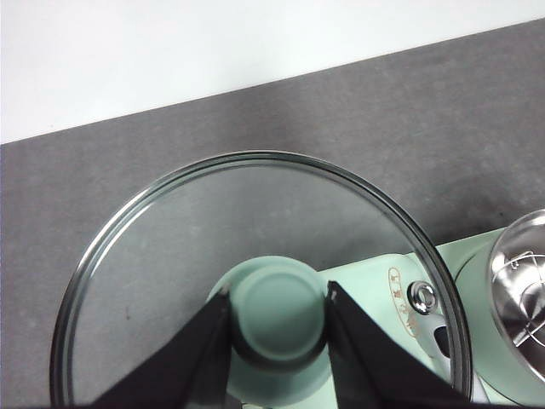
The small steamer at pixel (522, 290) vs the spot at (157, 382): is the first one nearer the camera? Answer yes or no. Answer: No.
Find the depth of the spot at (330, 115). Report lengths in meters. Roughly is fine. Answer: About 0.55 meters.
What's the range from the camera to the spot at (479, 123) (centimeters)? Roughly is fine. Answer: About 53 centimeters.
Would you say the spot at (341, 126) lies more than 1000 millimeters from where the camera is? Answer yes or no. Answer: No.
